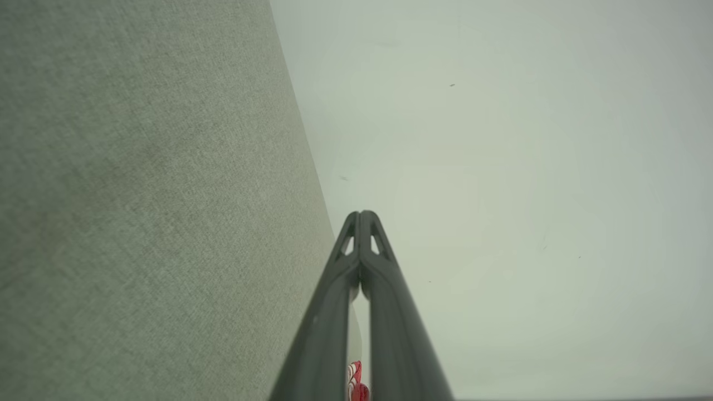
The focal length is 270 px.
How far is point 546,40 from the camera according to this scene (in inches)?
16.99

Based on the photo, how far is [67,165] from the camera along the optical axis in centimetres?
11.1

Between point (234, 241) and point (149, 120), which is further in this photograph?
point (234, 241)

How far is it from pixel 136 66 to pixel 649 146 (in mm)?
758

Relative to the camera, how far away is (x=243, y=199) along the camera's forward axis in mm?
240

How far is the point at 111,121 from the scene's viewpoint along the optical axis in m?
0.13

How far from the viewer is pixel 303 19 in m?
0.46

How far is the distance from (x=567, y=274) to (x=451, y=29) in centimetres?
62.6

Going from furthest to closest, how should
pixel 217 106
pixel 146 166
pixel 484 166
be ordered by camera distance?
pixel 484 166, pixel 217 106, pixel 146 166

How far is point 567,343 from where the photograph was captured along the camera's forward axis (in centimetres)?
76.8

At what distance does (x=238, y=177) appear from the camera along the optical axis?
237mm

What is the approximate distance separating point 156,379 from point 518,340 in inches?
36.22

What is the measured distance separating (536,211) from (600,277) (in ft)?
0.90

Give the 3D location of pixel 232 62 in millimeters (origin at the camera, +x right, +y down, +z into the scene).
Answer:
(-118, -142, 249)

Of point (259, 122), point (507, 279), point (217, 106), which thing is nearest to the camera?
point (217, 106)

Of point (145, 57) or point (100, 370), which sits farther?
point (145, 57)

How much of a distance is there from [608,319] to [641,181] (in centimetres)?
42.4

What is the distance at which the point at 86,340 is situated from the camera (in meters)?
0.11

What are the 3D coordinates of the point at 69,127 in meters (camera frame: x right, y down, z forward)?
(-0.129, -0.038, 0.112)

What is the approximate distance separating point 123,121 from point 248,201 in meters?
0.12

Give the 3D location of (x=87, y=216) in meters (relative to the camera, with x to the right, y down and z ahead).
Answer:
(-0.125, 0.002, 0.118)

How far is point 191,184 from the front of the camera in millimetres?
180
